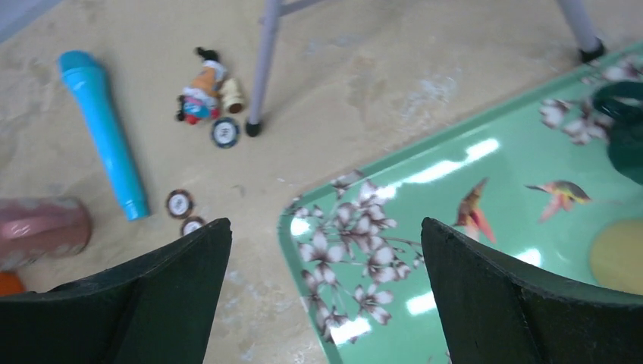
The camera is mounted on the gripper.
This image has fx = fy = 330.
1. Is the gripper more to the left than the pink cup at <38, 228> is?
no
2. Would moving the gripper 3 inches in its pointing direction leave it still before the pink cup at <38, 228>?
yes
